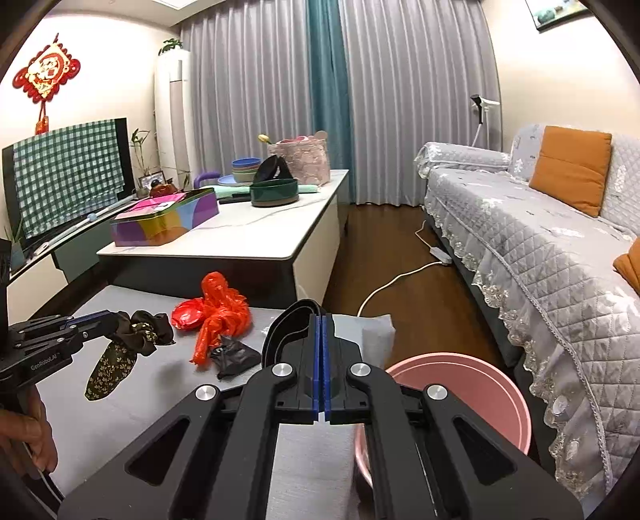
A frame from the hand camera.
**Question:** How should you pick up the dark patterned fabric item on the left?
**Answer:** Pinch a fold gently and lift slowly

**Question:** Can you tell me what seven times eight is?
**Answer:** Seven times eight is fifty-six.

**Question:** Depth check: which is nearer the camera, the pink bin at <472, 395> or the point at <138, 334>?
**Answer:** The point at <138, 334>

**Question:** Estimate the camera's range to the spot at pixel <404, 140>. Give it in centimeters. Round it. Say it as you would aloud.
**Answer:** One hundred eighty-five centimetres

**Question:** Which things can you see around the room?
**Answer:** Sofa, cushions, curtains, coffee table, covered TV, bin, bags

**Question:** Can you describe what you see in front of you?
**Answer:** I see a living room with a lace-trimmed sofa, grey curtains, a cluttered coffee table, a pink bin and crumpled plastic bags in front of my gripper.

